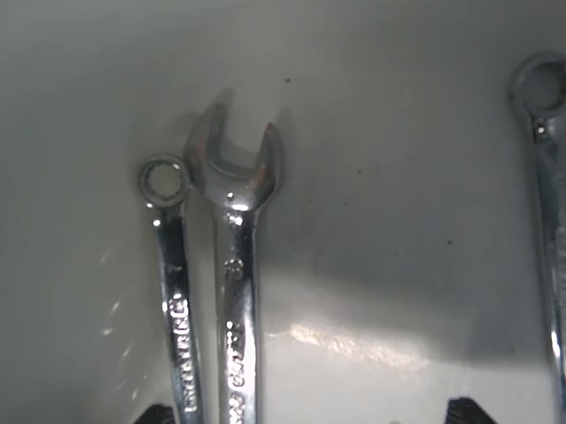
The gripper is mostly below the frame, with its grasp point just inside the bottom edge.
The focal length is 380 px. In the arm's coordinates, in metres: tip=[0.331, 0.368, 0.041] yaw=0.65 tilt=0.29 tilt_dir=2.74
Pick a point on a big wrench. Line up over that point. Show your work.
Big wrench: pixel (239, 297)
Spot straight below the gripper: (311, 359)
Gap right in the image ≈ -0.022 m
Gap up in the image ≈ 0.018 m
Image right, in the arm's axes = (cos(yaw), sin(yaw)) = (cos(0.65), sin(0.65)) = (0.796, 0.605)
Image up, in the arm's axes = (-sin(yaw), cos(yaw)) = (-0.605, 0.796)
Move = gap right × image right + gap up × image up = -0.022 × (0.796, 0.605) + 0.018 × (-0.605, 0.796) = (-0.028, 0.001) m
Goal = tip + move = (0.331, 0.368) + (-0.028, 0.001) = (0.303, 0.369) m
Distance to move = √((-0.028)² + 0.001²) = 0.028 m
Lined up already (within 0.02 m)? 0.028 ≥ 0.02, so no
